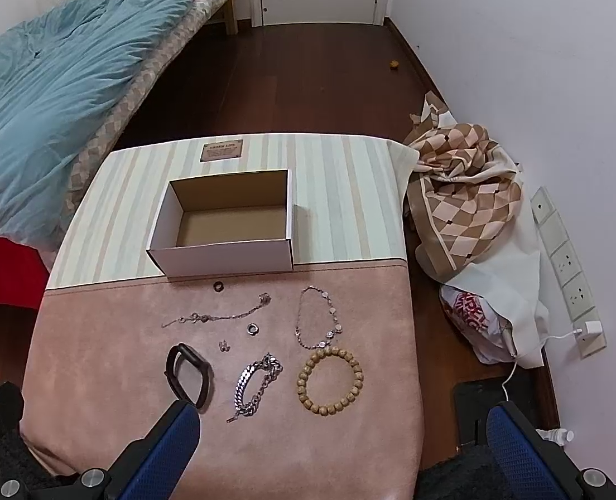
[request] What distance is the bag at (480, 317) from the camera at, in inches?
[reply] 26.7
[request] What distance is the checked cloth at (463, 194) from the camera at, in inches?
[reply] 33.6
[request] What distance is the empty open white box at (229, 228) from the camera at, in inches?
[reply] 19.1
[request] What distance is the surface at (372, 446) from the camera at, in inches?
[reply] 12.6
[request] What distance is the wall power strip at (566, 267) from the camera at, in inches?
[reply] 25.3
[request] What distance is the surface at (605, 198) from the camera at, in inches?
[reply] 20.1
